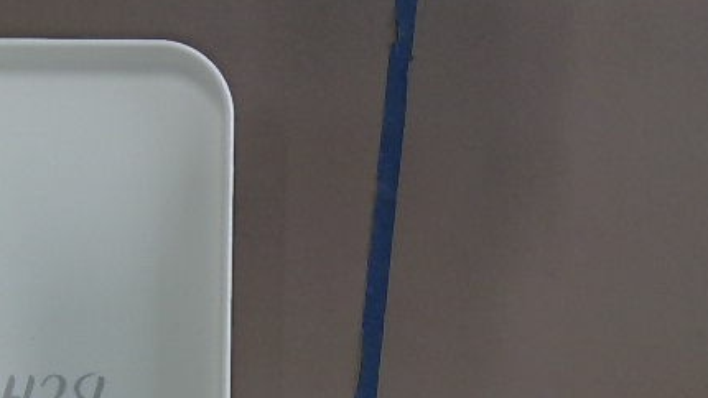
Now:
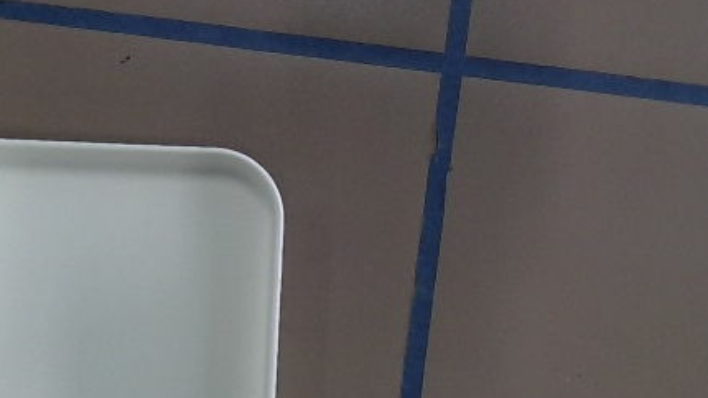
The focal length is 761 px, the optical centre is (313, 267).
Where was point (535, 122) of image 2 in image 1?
[502, 5]
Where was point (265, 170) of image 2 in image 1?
[214, 64]
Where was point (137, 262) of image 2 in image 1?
[81, 167]
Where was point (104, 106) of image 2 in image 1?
[39, 1]
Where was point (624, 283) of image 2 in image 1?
[599, 175]
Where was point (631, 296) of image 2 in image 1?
[606, 189]
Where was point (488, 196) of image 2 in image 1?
[452, 86]
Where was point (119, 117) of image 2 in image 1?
[56, 13]
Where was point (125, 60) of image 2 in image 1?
out of view
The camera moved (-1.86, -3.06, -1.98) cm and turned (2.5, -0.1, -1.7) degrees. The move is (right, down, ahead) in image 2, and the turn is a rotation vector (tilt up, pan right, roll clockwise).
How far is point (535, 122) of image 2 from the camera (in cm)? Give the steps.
Same point in image 1: (502, 5)
Lens distortion: small
Corrected for the turn = (502, 5) rotated by (-2.5, 0.1, 1.7) degrees = (508, 47)
Parallax in y = 47 - 122 = -75 px
Pixels from centre = 47 - 267 = -220 px
Depth = (focal length * move down - pixels from centre * move ahead) / parallax = (761 * (-3.06) - (-220) * (-1.98)) / (-75) = (-2328.66 - 435.6) / (-75) = -2764.26 / (-75) = 36.9 cm
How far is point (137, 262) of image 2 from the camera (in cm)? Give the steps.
Same point in image 1: (81, 167)
Lens distortion: small
Corrected for the turn = (81, 167) rotated by (-2.5, 0.1, 1.7) degrees = (86, 194)
Parallax in y = 194 - 262 = -68 px
Pixels from centre = 194 - 267 = -73 px
Depth = (focal length * move down - pixels from centre * move ahead) / parallax = (761 * (-3.06) - (-73) * (-1.98)) / (-68) = (-2328.66 - 144.54) / (-68) = -2473.2 / (-68) = 36.4 cm
